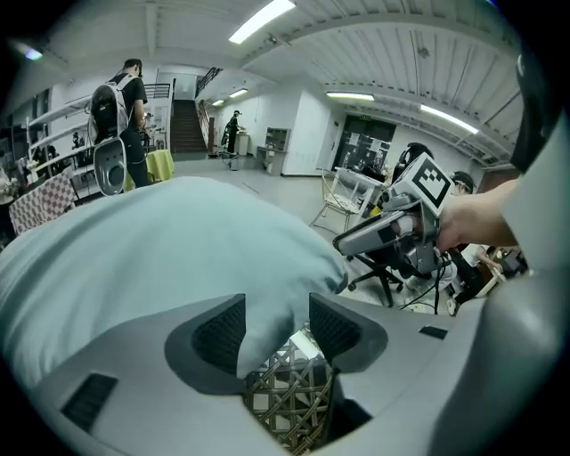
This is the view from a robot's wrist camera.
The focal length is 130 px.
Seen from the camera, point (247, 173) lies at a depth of 340.7 centimeters.
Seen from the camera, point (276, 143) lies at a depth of 342.5 centimeters.
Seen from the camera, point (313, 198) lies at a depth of 270.0 centimeters.
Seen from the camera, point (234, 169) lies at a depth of 353.5 centimeters.
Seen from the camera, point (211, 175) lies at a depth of 280.7 centimeters.
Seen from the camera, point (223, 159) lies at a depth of 328.4 centimeters.
